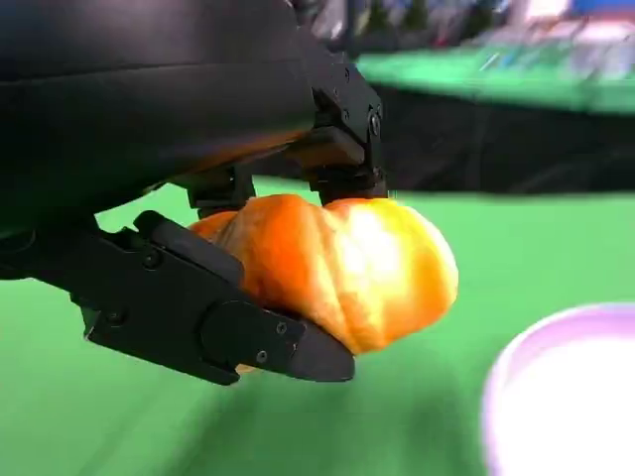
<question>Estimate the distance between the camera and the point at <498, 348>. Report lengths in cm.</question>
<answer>22.1</answer>
